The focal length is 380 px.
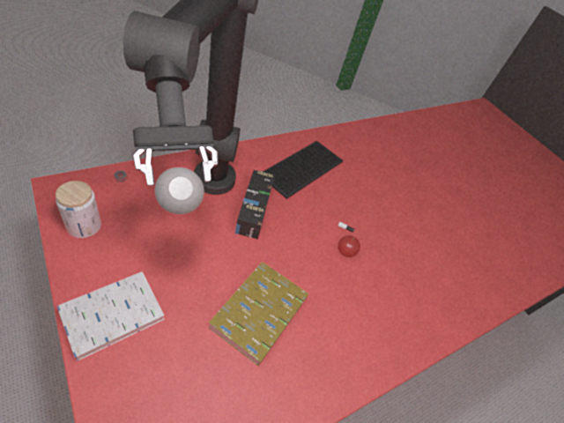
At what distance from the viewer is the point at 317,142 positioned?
4.580 ft

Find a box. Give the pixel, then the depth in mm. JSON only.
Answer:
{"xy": [255, 204], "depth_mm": 1074}

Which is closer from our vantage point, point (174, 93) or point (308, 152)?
point (174, 93)

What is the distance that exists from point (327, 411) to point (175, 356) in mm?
351

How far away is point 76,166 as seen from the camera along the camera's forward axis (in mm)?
2046

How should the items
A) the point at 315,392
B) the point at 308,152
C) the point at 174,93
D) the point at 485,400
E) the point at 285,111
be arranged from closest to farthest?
the point at 174,93 → the point at 315,392 → the point at 308,152 → the point at 485,400 → the point at 285,111

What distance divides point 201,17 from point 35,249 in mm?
1483

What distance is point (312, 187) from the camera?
1.26 metres

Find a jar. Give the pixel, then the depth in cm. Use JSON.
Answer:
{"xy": [78, 209], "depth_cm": 89.4}

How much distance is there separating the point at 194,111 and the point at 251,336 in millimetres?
1998

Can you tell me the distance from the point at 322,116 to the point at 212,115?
1942 mm

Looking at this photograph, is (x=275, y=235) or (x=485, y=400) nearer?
(x=275, y=235)

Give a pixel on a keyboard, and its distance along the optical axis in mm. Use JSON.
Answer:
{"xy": [302, 168], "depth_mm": 1287}

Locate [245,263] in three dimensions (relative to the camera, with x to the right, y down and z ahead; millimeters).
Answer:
(-98, 141, 1023)

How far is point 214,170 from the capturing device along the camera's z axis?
1112 millimetres

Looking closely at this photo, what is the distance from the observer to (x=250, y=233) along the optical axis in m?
1.07

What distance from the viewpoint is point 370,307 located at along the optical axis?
39.84 inches

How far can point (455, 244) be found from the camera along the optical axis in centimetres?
122.4

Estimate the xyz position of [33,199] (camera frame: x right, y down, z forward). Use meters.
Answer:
(-1.216, -0.058, 1.863)

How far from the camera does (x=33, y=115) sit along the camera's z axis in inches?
87.86

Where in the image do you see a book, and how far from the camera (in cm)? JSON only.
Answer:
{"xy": [258, 313], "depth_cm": 90.8}
